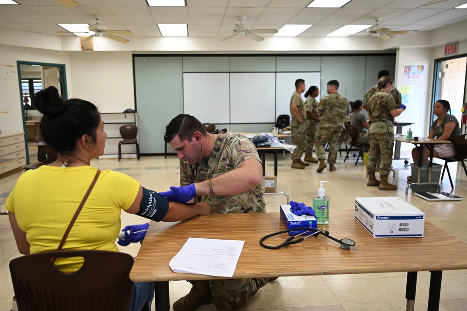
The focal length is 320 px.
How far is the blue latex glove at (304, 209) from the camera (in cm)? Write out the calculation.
Edges: (289, 202), (316, 219)
Real size ≈ 15.3 cm
Apparent size = √((316 − 289)² + (219 − 202)²) = 32 px
Depth = focal length × real size / apparent size = 320 × 15.3 / 32 = 153.0 cm
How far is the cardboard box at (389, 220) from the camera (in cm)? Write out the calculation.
Edges: (354, 217), (424, 217)
Real size ≈ 30.3 cm
Apparent size = 424 − 354 = 70 px
Depth = focal length × real size / apparent size = 320 × 30.3 / 70 = 138.5 cm
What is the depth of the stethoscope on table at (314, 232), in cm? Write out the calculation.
Edges: (259, 242), (355, 242)
Real size ≈ 39.9 cm
Apparent size = 355 − 259 = 96 px
Depth = focal length × real size / apparent size = 320 × 39.9 / 96 = 133.0 cm
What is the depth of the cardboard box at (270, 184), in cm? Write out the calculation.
Edges: (269, 172), (269, 192)
Real size ≈ 27.6 cm
Apparent size = 192 − 172 = 20 px
Depth = focal length × real size / apparent size = 320 × 27.6 / 20 = 441.6 cm
